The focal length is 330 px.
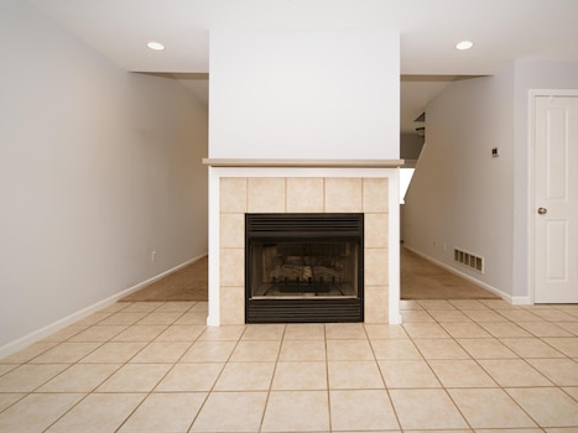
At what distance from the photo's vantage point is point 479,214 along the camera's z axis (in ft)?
12.8

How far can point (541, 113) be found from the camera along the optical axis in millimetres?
3143

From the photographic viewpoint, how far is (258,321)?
9.68ft

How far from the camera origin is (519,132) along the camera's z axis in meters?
3.18

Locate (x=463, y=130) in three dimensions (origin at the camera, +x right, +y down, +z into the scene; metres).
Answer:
(2.46, -1.21, 4.30)

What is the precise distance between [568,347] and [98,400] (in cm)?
312

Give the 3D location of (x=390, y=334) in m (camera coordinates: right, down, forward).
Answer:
(0.84, 0.96, 2.61)

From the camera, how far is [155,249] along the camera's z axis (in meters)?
4.60

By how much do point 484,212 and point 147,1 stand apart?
157 inches

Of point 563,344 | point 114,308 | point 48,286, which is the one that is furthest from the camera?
point 114,308

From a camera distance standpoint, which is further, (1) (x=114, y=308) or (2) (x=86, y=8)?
(1) (x=114, y=308)

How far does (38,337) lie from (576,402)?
11.9 feet

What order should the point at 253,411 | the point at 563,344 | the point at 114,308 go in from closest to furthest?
1. the point at 253,411
2. the point at 563,344
3. the point at 114,308

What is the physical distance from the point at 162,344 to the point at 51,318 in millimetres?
1025

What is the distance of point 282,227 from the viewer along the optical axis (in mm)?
2874

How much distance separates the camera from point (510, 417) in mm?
1554

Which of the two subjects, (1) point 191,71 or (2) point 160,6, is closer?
(2) point 160,6

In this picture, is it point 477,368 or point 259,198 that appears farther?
point 259,198

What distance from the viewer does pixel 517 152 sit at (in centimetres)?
319

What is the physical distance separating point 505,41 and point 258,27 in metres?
2.27

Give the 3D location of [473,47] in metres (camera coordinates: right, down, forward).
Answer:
(1.78, -1.63, 2.90)

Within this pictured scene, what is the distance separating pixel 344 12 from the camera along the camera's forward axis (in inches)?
97.8

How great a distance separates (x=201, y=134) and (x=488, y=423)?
19.3 feet
